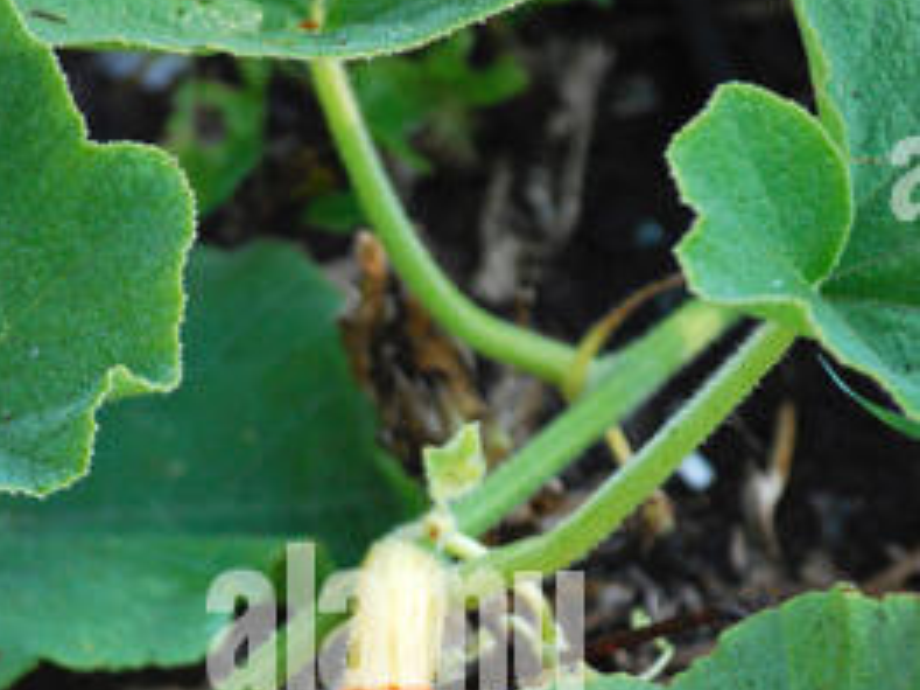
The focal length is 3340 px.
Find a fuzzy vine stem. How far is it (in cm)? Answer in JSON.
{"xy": [470, 520], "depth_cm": 117.8}
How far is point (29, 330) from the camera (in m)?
1.042
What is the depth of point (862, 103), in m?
1.037
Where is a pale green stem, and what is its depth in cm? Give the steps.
Pixel: (418, 253)
Edges: (313, 61), (561, 387)
Apparent size = sqrt((561 - 313)^2 + (387 - 61)^2) = 410 px
True size: about 15.2 cm
Depth = focal length * true size / apparent size = 3340 * 15.2 / 410 = 123.8 cm
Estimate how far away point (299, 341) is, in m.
1.412
